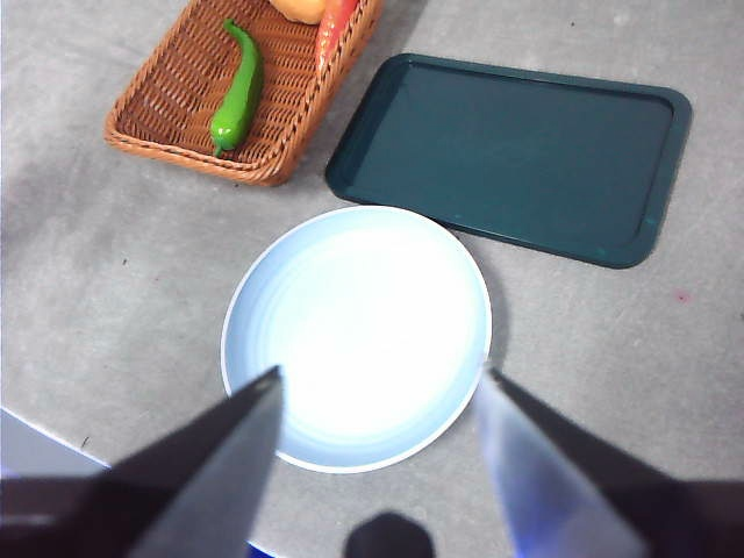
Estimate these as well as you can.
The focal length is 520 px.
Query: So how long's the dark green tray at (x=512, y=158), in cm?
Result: 26.5 cm
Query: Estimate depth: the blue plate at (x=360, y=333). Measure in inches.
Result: 15.3 in
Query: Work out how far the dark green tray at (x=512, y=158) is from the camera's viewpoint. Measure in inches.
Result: 16.5 in
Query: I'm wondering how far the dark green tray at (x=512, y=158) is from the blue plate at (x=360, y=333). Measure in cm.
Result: 18.4 cm
